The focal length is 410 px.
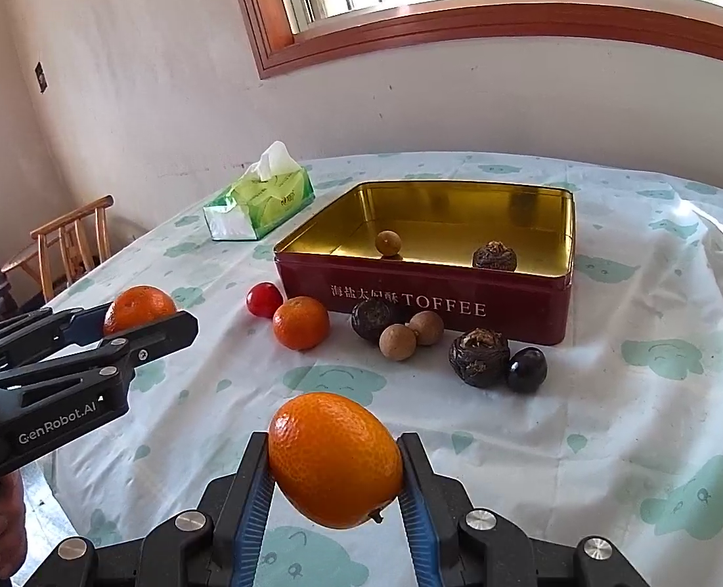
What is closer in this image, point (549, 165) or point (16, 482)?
point (16, 482)

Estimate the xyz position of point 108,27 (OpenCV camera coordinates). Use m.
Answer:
(-0.972, -1.121, 1.127)

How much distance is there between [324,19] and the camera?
0.904m

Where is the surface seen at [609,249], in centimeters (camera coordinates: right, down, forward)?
(24.1, -4.9, 34.0)

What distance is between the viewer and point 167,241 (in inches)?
23.43

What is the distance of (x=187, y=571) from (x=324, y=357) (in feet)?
0.749

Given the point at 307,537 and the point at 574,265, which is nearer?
the point at 307,537

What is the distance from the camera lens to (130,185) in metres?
1.666

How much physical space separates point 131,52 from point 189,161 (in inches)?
21.01

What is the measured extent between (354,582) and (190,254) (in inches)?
18.83

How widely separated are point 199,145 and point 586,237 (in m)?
1.254

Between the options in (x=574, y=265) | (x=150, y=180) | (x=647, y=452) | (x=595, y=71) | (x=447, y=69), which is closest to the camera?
(x=647, y=452)

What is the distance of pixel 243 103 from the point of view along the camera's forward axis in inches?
41.26

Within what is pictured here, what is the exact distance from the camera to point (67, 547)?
0.167 feet

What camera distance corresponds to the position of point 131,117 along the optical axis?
1.367 meters

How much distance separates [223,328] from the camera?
33.8cm

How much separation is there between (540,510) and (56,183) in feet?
10.298

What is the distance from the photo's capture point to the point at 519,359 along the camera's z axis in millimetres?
219

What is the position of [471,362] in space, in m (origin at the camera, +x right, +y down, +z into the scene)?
(0.065, 0.039, 0.227)

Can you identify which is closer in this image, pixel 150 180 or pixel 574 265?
pixel 574 265

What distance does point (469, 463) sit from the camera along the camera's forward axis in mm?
187

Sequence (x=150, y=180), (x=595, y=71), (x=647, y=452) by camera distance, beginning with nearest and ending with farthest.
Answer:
(x=647, y=452), (x=595, y=71), (x=150, y=180)

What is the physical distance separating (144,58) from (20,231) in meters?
1.833
